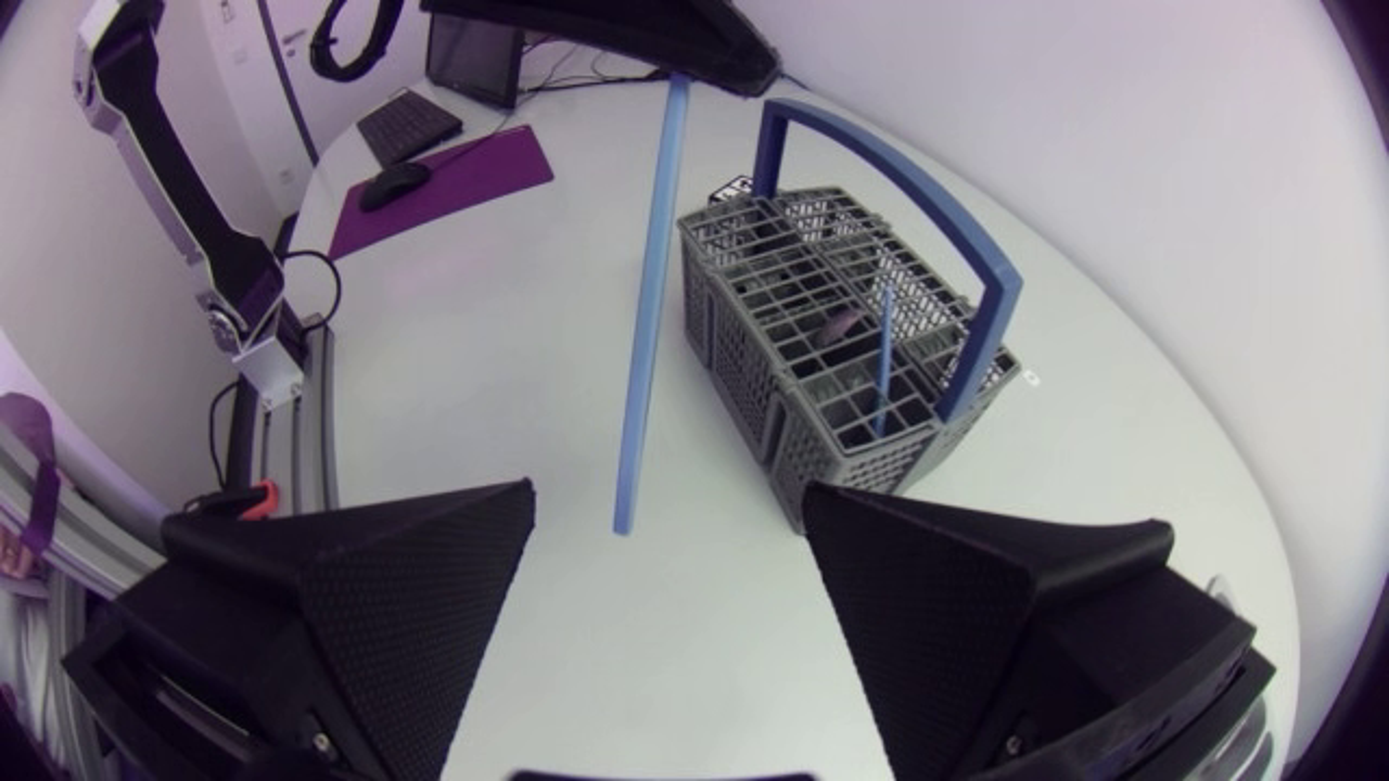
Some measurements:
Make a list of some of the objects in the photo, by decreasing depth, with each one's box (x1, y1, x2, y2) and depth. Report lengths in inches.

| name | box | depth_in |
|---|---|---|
| black monitor | [425, 15, 525, 108] | 33.5 |
| black keyboard | [358, 91, 462, 167] | 32.2 |
| purple mouse pad | [328, 126, 553, 260] | 26.9 |
| black computer mouse | [358, 163, 432, 213] | 24.8 |
| black monitor | [421, 0, 779, 95] | 3.5 |

